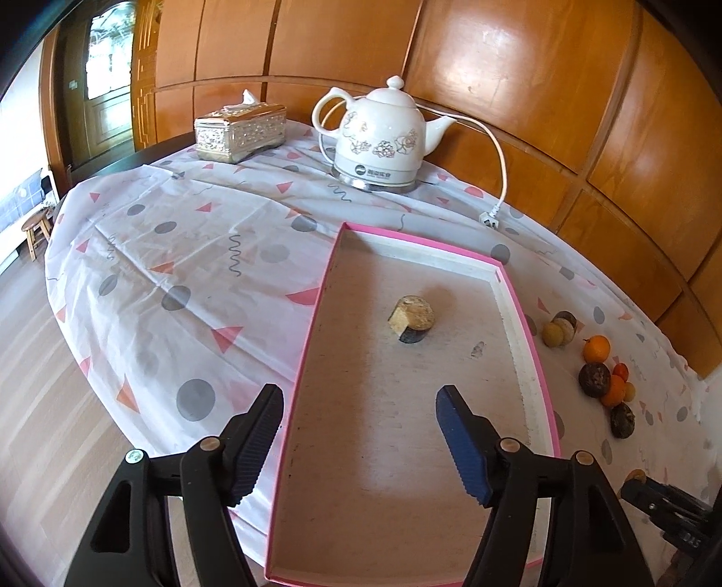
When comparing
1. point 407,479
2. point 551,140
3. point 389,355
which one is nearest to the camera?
point 407,479

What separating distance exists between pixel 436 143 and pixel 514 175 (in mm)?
169

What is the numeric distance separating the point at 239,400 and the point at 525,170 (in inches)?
22.02

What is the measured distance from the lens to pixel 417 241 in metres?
0.285

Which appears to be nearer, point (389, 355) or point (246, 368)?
point (246, 368)

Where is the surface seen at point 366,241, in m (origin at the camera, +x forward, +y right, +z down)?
(0.286, 0.008, -0.077)

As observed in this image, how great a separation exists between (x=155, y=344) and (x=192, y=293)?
59 mm

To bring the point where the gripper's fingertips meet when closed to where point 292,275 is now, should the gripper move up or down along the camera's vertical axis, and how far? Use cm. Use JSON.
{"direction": "up", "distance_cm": 7.1}

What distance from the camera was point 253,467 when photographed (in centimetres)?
7.5

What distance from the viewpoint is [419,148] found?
377mm

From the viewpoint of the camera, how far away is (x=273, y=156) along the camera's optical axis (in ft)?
1.517

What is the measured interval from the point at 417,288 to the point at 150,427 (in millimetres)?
267

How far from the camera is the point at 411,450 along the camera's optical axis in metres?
0.165

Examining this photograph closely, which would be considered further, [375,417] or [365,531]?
[375,417]

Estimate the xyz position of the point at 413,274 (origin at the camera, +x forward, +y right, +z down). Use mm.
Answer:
(283, 57, -41)

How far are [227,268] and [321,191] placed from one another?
19.7 centimetres

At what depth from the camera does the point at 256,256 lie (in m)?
0.265

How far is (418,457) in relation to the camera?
0.162m

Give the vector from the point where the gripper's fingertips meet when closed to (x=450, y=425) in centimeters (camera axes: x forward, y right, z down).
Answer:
(-3.7, 3.4, 0.7)

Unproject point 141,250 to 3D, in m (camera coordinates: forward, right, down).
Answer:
(0.241, -0.250, -0.073)

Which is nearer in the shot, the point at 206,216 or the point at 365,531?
the point at 365,531

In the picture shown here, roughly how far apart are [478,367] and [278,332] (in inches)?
6.61

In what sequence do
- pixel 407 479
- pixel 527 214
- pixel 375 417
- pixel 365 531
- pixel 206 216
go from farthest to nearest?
pixel 527 214, pixel 206 216, pixel 375 417, pixel 407 479, pixel 365 531

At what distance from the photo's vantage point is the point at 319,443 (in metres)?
0.158

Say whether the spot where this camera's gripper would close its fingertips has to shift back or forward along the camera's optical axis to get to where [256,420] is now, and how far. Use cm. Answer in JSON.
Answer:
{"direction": "back", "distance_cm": 4.6}

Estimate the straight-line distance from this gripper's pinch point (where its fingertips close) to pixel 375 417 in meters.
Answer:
0.058

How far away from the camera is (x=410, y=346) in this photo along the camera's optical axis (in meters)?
0.221
